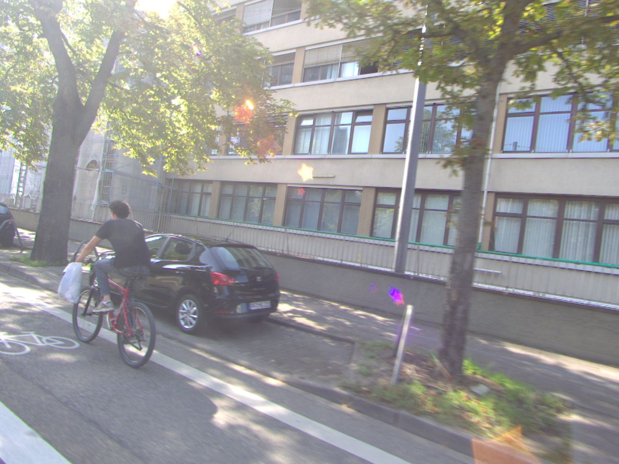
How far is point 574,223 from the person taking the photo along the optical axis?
14.7 m

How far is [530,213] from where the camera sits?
617 inches

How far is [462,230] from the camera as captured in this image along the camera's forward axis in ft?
14.2

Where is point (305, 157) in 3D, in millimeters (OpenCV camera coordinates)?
(-205, -4104, 22176)

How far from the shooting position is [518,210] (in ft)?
52.3

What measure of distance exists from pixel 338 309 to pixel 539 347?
420cm

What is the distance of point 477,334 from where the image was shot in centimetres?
768

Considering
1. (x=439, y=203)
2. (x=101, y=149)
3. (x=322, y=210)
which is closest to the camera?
(x=439, y=203)

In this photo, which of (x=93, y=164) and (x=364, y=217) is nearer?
(x=364, y=217)

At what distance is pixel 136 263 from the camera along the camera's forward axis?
4109 mm

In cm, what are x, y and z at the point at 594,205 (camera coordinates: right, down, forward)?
(1124, -100, 1439)

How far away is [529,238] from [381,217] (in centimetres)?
702

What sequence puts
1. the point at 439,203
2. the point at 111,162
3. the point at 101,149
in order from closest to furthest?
1. the point at 439,203
2. the point at 101,149
3. the point at 111,162

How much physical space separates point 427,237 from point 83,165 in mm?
23582

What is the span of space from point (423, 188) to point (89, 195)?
2487 cm

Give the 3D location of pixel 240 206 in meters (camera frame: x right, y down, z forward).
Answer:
(-4.54, -1.64, 25.74)

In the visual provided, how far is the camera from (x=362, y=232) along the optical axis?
19722 millimetres

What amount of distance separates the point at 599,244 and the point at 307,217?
46.4 ft

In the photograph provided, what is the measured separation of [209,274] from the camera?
573cm

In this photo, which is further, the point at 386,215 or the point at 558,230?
the point at 386,215

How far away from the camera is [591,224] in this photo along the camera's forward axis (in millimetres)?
14378

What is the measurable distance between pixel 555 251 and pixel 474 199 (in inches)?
520

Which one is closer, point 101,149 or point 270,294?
point 270,294
